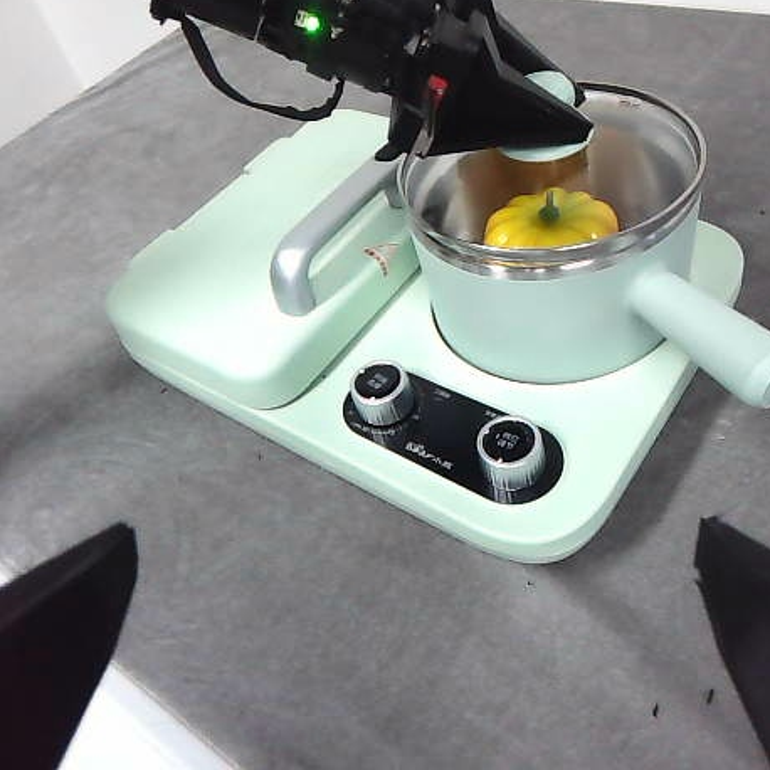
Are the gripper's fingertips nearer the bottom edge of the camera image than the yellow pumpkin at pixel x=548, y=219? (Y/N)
Y
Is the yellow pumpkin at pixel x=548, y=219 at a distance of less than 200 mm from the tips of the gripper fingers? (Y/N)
N
